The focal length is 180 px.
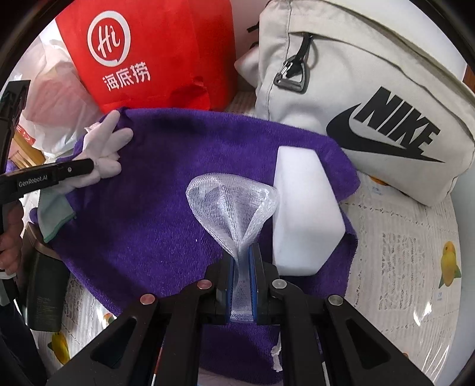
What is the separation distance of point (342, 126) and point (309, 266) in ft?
0.411

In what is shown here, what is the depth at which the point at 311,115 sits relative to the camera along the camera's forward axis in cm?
14.9

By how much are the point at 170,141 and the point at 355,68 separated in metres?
0.219

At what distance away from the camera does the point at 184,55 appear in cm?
13.4

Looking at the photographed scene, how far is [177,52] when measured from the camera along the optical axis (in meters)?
0.130

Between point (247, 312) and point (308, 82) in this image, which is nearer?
point (247, 312)

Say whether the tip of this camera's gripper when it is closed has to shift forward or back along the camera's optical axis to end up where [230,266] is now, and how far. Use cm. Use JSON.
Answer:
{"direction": "back", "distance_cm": 3.7}

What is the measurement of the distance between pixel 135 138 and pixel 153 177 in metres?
0.081

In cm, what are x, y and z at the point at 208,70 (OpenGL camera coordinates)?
(-3.6, 14.8, -16.3)

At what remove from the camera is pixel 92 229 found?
159 millimetres

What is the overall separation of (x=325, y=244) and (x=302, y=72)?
0.147 m

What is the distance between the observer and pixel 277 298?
0.234 feet

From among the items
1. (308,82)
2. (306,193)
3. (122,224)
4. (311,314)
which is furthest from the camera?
(122,224)

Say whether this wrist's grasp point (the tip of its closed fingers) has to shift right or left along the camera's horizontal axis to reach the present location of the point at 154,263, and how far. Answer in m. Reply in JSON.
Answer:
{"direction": "left", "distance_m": 0.078}

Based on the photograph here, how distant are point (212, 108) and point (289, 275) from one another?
0.199 meters

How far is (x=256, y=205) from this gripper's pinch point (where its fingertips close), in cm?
3.6

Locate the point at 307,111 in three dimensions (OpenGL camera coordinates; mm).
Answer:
(62, 85, -148)

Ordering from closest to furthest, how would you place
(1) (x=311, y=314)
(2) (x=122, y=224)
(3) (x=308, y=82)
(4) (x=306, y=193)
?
(1) (x=311, y=314) → (4) (x=306, y=193) → (3) (x=308, y=82) → (2) (x=122, y=224)

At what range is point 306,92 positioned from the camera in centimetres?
13.6

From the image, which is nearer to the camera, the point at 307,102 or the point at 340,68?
the point at 340,68

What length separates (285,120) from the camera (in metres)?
0.168

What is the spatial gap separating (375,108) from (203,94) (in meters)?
0.180

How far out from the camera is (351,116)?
127 mm

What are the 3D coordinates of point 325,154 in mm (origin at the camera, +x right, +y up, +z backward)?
(76, 43, -149)

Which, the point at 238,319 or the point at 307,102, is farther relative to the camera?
the point at 307,102

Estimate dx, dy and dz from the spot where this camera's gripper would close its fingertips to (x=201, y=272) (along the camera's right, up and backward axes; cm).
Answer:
(-3.3, -2.0, -0.8)

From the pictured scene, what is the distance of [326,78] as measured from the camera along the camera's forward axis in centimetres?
12.0
